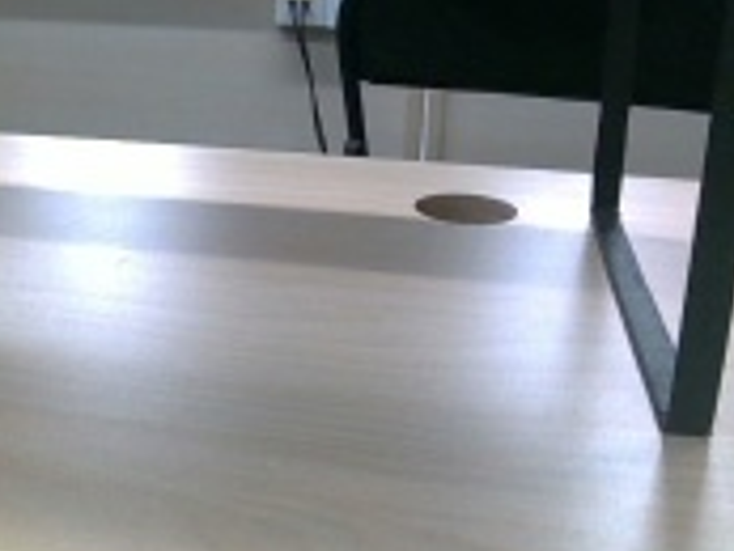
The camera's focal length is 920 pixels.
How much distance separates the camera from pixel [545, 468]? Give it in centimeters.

26

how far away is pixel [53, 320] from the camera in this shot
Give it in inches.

13

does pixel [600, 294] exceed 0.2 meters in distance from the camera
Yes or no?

yes

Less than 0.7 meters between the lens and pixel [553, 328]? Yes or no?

yes

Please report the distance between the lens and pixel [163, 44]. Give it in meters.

1.53

